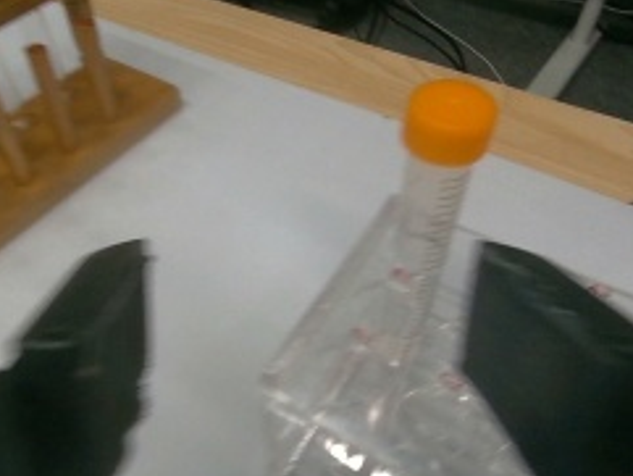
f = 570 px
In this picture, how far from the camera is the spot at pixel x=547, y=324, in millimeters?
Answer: 79 mm
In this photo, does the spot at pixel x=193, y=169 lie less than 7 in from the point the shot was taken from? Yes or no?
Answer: no
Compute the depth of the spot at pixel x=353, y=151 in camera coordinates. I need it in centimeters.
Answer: 31.4 cm
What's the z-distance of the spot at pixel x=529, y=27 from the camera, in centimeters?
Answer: 164.5 cm
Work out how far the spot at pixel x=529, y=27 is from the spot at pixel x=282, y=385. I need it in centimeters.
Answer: 172.3 cm
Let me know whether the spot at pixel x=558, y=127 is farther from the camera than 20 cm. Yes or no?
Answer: yes
